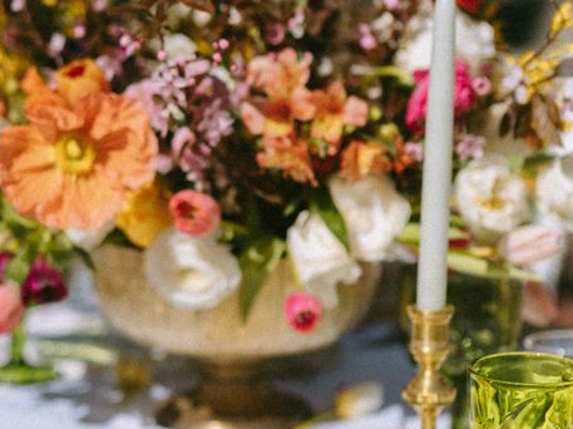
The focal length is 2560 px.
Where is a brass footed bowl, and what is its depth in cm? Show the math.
Position in the image: (225, 341)
Edges: (104, 314), (332, 344)
Apparent span = √((332 - 104)² + (344 - 314)²) = 230 px
Real span ≈ 21.6 cm
Distance = focal length · real span / apparent span = 2560 · 21.6 / 230 = 240.4 cm
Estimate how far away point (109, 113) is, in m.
2.189
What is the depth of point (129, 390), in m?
2.540
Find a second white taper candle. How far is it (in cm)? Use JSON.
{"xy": [439, 158], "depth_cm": 195.6}
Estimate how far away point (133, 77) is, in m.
2.278
